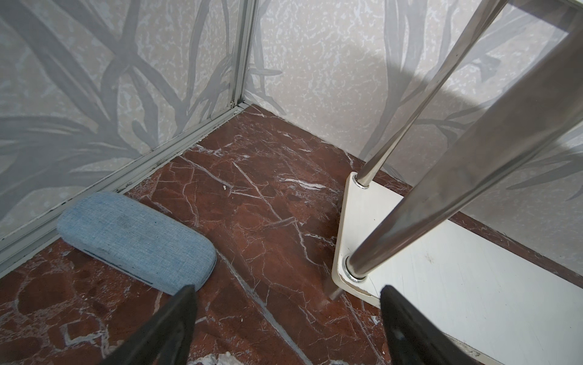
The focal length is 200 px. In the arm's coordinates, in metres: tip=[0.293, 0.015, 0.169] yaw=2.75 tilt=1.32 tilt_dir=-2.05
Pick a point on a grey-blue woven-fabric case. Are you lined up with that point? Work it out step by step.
Grey-blue woven-fabric case: at (108, 226)
Going straight down, the gripper lands: below the image
Gap right in the image: about -0.150 m
Gap up in the image: about 0.093 m
Image right, in the arm's axes = (cos(yaw), sin(yaw)) = (cos(2.75), sin(2.75)) = (-0.924, 0.382)
Image up, in the arm's axes = (-sin(yaw), cos(yaw)) = (-0.382, -0.924)
Move = gap right * image right + gap up * image up = -0.150 * (-0.924, 0.382) + 0.093 * (-0.382, -0.924) = (0.103, -0.143) m
New position = tip + move = (0.293, 0.015) + (0.103, -0.143) = (0.396, -0.128) m
Length of the move = sqrt(0.103^2 + (-0.143)^2) = 0.176 m
Lined up (within 0.02 m)? 0.176 >= 0.02, so no
